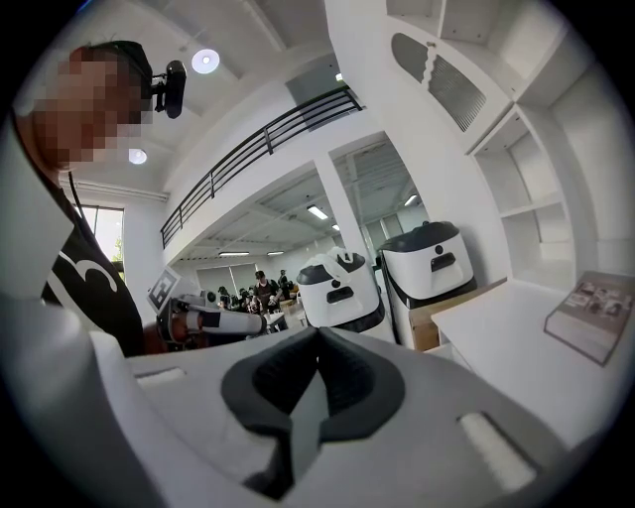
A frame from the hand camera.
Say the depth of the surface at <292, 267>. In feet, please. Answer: 17.8 ft
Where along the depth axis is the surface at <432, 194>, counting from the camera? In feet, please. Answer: 3.9 ft
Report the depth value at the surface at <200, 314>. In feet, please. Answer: 0.5 ft
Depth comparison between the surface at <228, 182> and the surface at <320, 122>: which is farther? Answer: the surface at <228, 182>
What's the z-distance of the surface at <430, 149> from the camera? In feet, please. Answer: 2.9 ft
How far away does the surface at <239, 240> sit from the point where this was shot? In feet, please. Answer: 14.3 ft
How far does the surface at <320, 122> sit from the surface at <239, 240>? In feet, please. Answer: 12.6 ft
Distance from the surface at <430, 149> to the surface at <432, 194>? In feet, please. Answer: 1.5 ft
